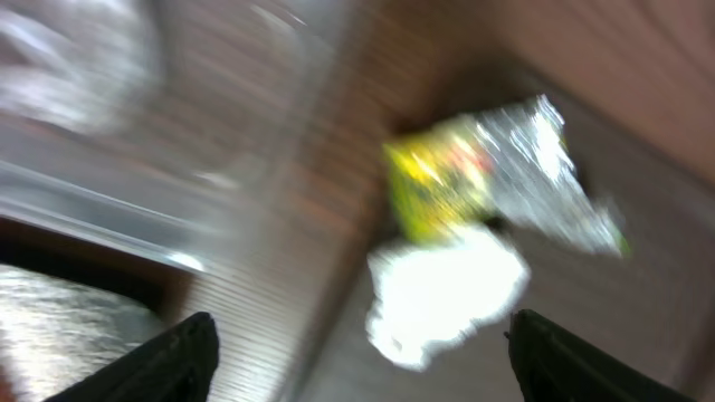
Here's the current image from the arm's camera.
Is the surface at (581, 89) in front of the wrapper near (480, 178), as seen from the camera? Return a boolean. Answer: false
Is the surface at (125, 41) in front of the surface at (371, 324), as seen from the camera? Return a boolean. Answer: true
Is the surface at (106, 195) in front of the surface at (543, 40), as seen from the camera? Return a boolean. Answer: true
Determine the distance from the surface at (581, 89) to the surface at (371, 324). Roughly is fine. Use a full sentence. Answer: Taking depth into account, the surface at (581, 89) and the surface at (371, 324) are 0.21 metres apart.
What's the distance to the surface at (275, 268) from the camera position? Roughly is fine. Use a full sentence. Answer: Looking through the camera, the surface at (275, 268) is about 0.22 metres away.
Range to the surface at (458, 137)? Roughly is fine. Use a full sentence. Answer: The z-distance from the camera to the surface at (458, 137) is 0.22 metres.
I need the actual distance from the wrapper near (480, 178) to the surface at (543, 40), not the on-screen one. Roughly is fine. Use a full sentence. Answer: Measured in 3D, the distance from the wrapper near (480, 178) to the surface at (543, 40) is 0.11 metres.
